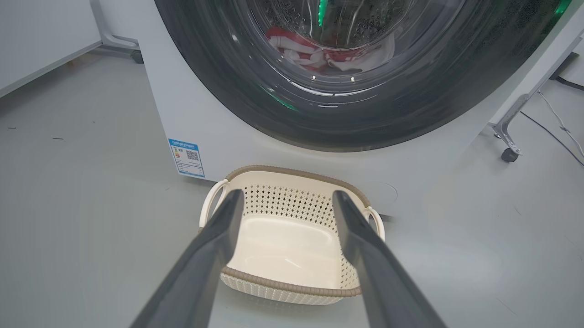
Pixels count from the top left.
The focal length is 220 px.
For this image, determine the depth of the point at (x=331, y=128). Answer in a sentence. The depth is 369 mm.
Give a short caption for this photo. Empty basket by a washing machine
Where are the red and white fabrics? inside the washing machine
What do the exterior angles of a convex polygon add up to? 360 degrees
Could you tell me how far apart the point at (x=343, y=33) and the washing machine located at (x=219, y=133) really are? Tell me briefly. roughly 293 mm
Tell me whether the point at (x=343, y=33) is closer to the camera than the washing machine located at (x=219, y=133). Yes.
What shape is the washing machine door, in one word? round
